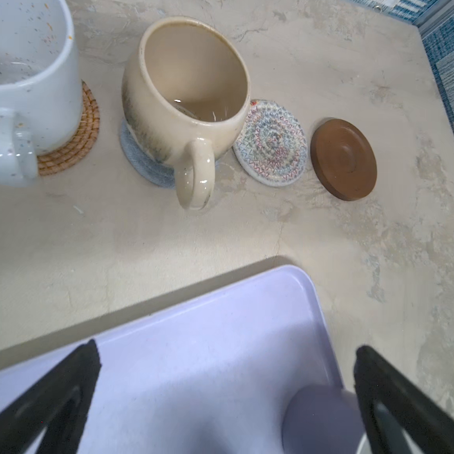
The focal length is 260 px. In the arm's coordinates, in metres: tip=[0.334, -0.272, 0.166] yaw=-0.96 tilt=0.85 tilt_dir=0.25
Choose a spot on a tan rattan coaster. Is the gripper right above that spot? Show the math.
Tan rattan coaster: at (78, 145)
Going straight down, the gripper lands at: (156, 328)
Gap right in the image ≈ -0.081 m
Gap up in the image ≈ 0.144 m
Image right, in the arm's axes = (cos(yaw), sin(yaw)) = (cos(-0.96), sin(-0.96)) = (0.574, -0.819)
Image up, in the arm's axes = (-sin(yaw), cos(yaw)) = (0.819, 0.574)
Move = gap right × image right + gap up × image up = -0.081 × (0.574, -0.819) + 0.144 × (0.819, 0.574) = (0.071, 0.149) m
Target = tip + move = (0.334, -0.272) + (0.071, 0.149) = (0.405, -0.123) m
Length of the move = √(0.071² + 0.149²) = 0.165 m
Lined up (within 0.02 m)? 0.165 ≥ 0.02, so no
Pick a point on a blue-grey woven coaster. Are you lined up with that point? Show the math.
Blue-grey woven coaster: at (144, 167)
Going straight down, the gripper lands at: (156, 328)
Gap right in the image ≈ -0.022 m
Gap up in the image ≈ 0.134 m
Image right, in the arm's axes = (cos(yaw), sin(yaw)) = (cos(-0.96), sin(-0.96)) = (0.574, -0.819)
Image up, in the arm's axes = (-sin(yaw), cos(yaw)) = (0.819, 0.574)
Move = gap right × image right + gap up × image up = -0.022 × (0.574, -0.819) + 0.134 × (0.819, 0.574) = (0.097, 0.095) m
Target = tip + move = (0.334, -0.272) + (0.097, 0.095) = (0.431, -0.177) m
Length of the move = √(0.097² + 0.095²) = 0.136 m
Lined up (within 0.02 m)? 0.136 ≥ 0.02, so no
